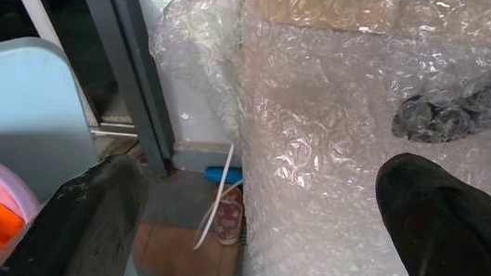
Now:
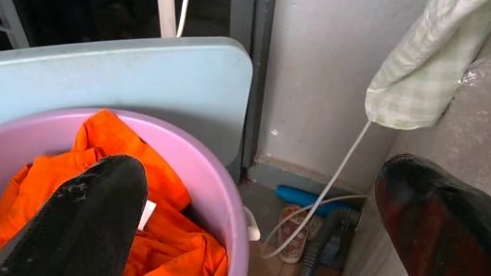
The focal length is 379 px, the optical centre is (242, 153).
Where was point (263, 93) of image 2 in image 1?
[157, 79]
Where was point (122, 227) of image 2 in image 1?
on the gripper
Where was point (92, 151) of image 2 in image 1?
out of view
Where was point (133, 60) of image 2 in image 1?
out of view
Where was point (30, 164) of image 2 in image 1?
out of view
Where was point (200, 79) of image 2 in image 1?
[7, 92]
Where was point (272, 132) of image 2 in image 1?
[182, 116]
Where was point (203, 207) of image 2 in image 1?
hidden
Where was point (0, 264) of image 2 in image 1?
on the gripper
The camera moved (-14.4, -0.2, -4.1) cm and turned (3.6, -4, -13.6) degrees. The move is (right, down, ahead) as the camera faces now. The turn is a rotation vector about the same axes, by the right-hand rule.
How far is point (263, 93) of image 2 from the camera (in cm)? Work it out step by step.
Same point in image 1: (157, 79)
Lens distortion: small
With the camera's turn undone = (157, 79) rotated by (-3.6, 4, 13.6) degrees = (201, 90)
Shift in x = 201 − 263 = -62 px
Pixels from centre = 201 − 242 = -41 px
Depth = (focal length × move right − pixels from centre × move ahead) / shift = (379 × (-14.4) − (-41) × (-4.1)) / (-62) = (-5457.6 − 168.1) / (-62) = -5625.7 / (-62) = 90.7 cm
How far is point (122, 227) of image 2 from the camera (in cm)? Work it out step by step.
Same point in image 1: it moves with the camera, so can't triangulate
Depth by eye ≈ 8.5 cm
